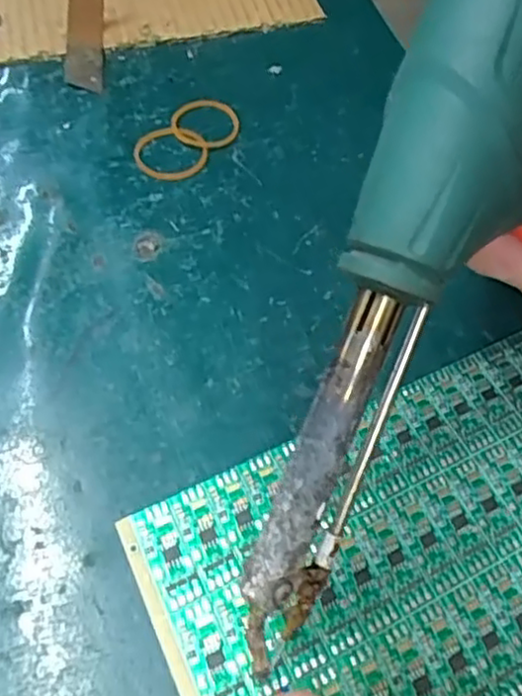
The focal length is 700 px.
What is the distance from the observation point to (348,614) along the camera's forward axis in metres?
0.21

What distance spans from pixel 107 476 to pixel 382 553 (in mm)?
91

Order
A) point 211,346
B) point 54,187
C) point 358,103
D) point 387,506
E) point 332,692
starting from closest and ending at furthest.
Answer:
point 332,692 → point 387,506 → point 211,346 → point 54,187 → point 358,103

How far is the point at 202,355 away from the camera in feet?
0.85

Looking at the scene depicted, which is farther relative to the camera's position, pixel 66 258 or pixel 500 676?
pixel 66 258

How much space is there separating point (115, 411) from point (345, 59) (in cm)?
22.3

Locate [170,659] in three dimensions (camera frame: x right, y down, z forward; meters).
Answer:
(-0.025, 0.087, 0.205)

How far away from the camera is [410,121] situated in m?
0.16

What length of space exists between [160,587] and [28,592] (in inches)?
1.52

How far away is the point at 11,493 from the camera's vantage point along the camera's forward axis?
231 mm

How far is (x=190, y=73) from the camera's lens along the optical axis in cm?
34.5

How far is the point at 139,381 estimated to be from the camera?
9.98 inches

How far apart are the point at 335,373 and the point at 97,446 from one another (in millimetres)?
103

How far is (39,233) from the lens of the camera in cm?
28.8

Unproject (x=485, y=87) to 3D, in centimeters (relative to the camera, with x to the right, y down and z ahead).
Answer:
(5.2, -6.0, 15.5)

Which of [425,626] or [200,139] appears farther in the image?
[200,139]

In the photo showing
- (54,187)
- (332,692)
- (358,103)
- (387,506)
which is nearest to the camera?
(332,692)

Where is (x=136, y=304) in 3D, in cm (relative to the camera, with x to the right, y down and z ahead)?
(-4.7, -1.7, 27.0)

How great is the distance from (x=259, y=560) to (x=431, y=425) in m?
0.09

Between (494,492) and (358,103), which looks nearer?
(494,492)

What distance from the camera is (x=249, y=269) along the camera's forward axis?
28.1 centimetres

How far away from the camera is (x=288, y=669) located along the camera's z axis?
20.2cm

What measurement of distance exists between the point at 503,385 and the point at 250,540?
0.10 meters
